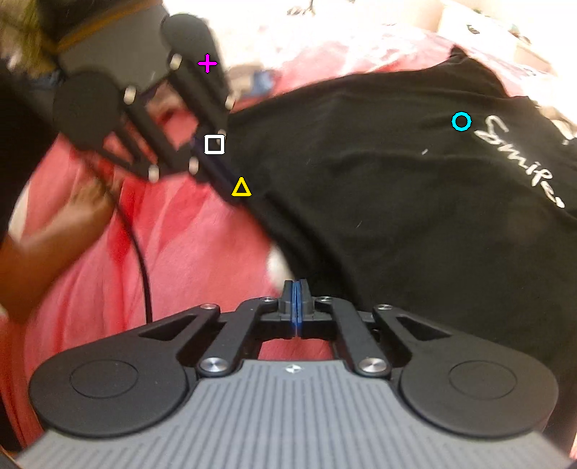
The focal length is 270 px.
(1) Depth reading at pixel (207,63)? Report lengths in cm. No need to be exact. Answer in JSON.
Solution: {"value_cm": 15}
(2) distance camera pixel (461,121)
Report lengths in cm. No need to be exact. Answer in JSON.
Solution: {"value_cm": 28}
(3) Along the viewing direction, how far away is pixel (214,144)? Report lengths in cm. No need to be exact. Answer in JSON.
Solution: {"value_cm": 18}
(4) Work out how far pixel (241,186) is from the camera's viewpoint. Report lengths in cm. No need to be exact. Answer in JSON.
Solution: {"value_cm": 21}
